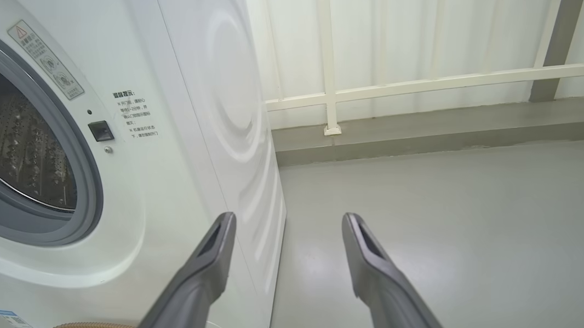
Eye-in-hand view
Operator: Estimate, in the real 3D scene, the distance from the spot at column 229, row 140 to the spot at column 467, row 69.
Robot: ~1103 mm.
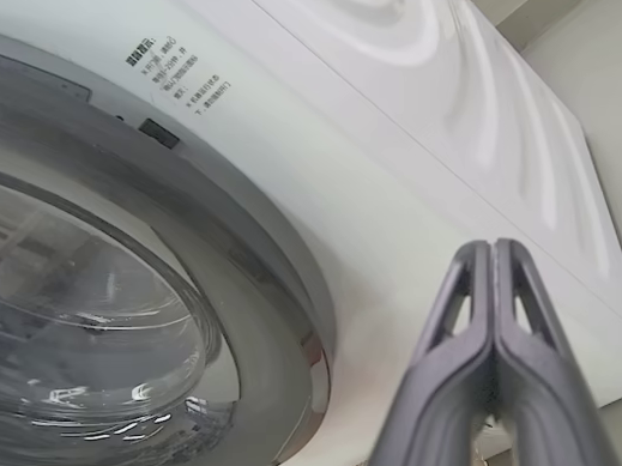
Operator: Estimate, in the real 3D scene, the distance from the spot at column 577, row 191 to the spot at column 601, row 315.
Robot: ~166 mm.
